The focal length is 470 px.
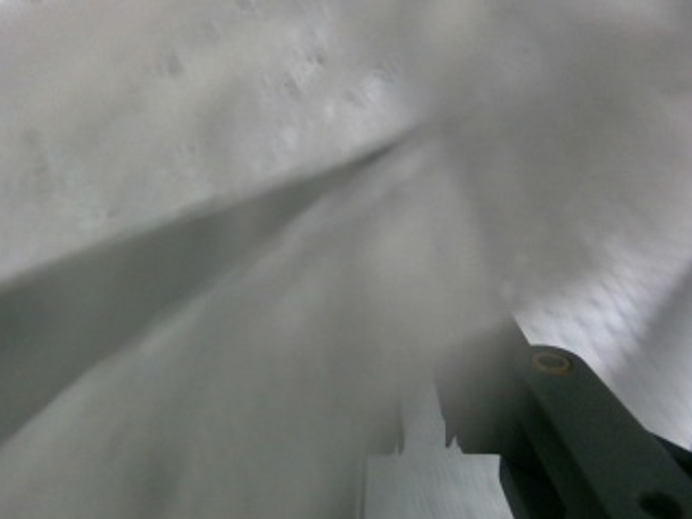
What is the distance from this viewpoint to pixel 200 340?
0.120m

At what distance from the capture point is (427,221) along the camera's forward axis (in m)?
0.152

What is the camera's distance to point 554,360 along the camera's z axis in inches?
2.70

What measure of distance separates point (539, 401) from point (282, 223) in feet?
0.356

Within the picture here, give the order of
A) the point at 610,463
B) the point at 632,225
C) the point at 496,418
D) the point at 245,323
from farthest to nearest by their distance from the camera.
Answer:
the point at 632,225
the point at 245,323
the point at 496,418
the point at 610,463

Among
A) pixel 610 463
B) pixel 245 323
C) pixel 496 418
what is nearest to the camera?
pixel 610 463

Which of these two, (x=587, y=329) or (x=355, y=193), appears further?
(x=355, y=193)

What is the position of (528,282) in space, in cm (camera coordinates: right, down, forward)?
(5.4, 0.7, 13.6)

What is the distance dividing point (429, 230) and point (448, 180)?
2.6cm

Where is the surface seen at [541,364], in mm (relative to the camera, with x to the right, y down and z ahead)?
(29, 15, 67)

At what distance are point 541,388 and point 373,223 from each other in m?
0.096

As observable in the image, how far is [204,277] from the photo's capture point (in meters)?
0.137

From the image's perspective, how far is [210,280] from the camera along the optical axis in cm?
13.7

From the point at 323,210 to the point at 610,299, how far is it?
92mm

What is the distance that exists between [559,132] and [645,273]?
63 mm

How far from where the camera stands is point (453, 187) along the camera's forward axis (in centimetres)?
16.2

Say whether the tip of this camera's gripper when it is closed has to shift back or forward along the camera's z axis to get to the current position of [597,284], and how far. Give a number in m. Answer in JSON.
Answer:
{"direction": "forward", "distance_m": 0.023}

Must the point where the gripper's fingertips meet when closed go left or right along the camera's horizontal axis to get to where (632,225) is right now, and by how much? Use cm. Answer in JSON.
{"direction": "right", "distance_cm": 8.1}

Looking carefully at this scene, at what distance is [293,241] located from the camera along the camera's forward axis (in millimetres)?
147

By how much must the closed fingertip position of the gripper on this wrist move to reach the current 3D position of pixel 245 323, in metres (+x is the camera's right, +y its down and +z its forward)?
(-0.041, 0.009, 0.012)

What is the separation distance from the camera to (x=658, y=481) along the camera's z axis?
0.045m

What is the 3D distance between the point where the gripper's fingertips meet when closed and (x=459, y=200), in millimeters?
59

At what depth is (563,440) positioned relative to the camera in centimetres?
5.1

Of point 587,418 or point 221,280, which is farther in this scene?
point 221,280

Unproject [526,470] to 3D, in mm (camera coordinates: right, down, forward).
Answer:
(24, 29, 62)

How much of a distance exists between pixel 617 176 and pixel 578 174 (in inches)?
0.55
